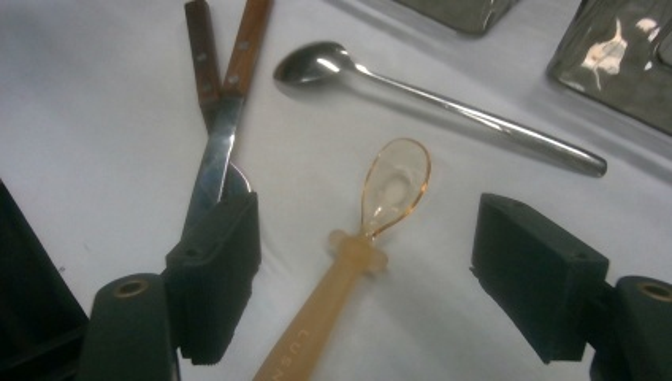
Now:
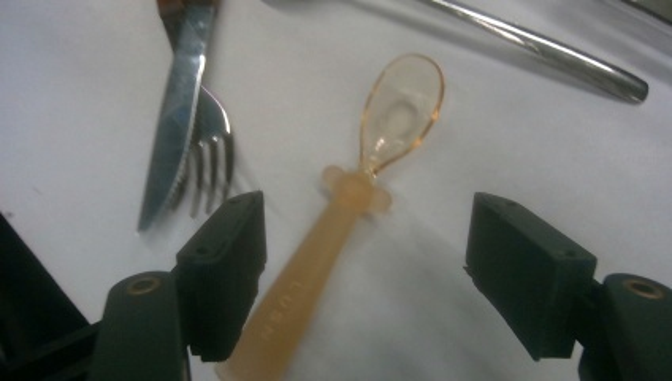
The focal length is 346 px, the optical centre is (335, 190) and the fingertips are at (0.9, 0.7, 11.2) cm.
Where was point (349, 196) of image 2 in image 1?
[351, 255]
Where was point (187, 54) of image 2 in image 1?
[220, 137]
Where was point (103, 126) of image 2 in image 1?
[146, 194]
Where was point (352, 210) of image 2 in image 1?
[354, 267]
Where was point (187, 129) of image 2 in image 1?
[217, 197]
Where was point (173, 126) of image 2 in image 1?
[205, 194]
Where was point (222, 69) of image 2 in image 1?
[247, 147]
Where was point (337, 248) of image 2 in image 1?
[340, 301]
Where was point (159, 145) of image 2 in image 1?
[192, 210]
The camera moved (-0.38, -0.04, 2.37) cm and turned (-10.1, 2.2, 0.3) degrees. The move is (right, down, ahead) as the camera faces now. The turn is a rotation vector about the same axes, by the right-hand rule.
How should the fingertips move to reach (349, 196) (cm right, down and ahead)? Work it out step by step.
Match in image 1: (351, 255)
Lens distortion: small
Without the rotation = (351, 255) rotated by (10.1, -2.2, -0.3) degrees = (338, 193)
Parallax in x = 338 − 349 = -11 px
Pixels from centre = 338 − 335 = 3 px
Depth = (focal length × move right − pixels from centre × move ahead) ÷ parallax = (346 × (-0.38) − 3 × 2.37) ÷ (-11) = (-131.48 − 7.11) ÷ (-11) = -138.59 ÷ (-11) = 12.6 cm
Right of the camera = (x − centre x) × depth ÷ focal length = (349 − 335) × 12.6 ÷ 346 = 0.5 cm
Down from the camera = (y − centre y) × depth ÷ focal length = (196 − 190) × 12.6 ÷ 346 = 0.2 cm
From the fingertips = (right, down, depth) − fingertips = (0.5, 0.2, 12.6) − (0.9, 0.7, 11.2) = (-0.4, -0.5, 1.4) cm
Is that point where the fingertips would close? maybe
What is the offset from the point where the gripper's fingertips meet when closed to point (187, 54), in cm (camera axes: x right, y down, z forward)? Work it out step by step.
Match in image 1: (220, 137)
Lens distortion: small
Without the rotation = (220, 137) rotated by (10.1, -2.2, -0.3) degrees = (199, 72)
Parallax in y = 72 − 54 = 18 px
Pixels from centre = 72 − 190 = -118 px
Depth = (focal length × move down − pixels from centre × move ahead) ÷ parallax = (346 × (-0.04) − (-118) × 2.37) ÷ 18 = (-13.84 − (-279.66)) ÷ 18 = 265.82 ÷ 18 = 14.8 cm
Right of the camera = (x − centre x) × depth ÷ focal length = (187 − 335) × 14.8 ÷ 346 = -6.3 cm
Down from the camera = (y − centre y) × depth ÷ focal length = (54 − 190) × 14.8 ÷ 346 = -5.8 cm
From the fingertips = (right, down, depth) − fingertips = (-6.3, -5.8, 14.8) − (0.9, 0.7, 11.2) = (-7.2, -6.5, 3.6) cm
Is that point where the fingertips would close? no
